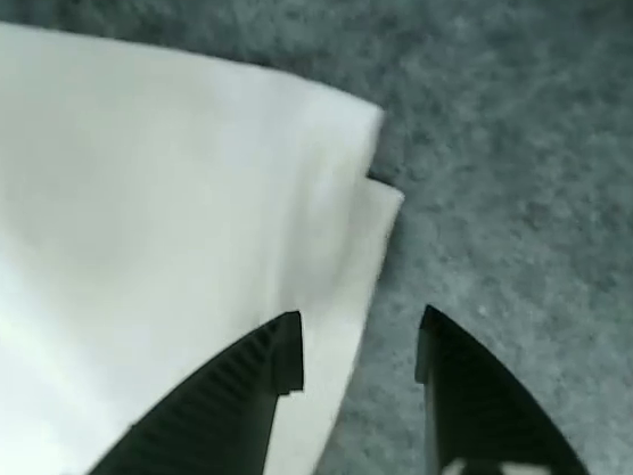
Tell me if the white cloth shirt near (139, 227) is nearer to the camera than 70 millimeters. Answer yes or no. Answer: No
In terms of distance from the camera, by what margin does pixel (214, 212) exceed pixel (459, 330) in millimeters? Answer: 25 millimeters
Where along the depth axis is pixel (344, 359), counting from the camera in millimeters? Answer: 156 millimeters
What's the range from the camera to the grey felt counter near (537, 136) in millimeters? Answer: 123 millimeters
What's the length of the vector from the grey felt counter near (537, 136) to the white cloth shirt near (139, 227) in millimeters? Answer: 108 millimeters
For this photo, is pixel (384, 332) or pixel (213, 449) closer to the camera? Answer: Pixel (213, 449)
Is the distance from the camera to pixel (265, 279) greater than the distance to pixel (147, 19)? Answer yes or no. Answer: Yes
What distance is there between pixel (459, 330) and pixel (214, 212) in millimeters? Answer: 72 millimeters
